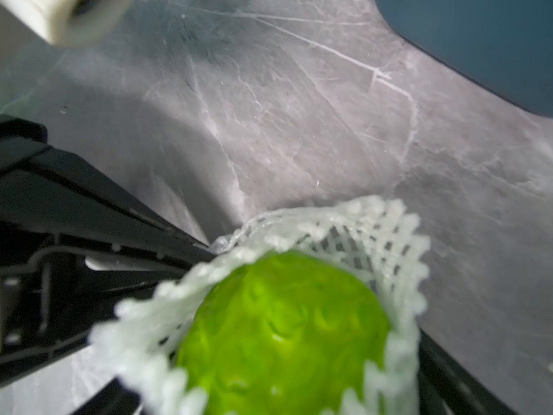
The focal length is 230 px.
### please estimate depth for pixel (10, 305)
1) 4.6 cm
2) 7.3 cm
2

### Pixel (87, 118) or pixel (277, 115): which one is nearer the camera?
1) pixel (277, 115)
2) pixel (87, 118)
1

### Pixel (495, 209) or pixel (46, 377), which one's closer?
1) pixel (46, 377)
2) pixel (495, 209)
2

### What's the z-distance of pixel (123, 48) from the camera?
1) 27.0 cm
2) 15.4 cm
2

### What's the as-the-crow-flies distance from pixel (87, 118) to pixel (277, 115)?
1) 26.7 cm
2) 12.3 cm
2

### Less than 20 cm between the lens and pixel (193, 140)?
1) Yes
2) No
1

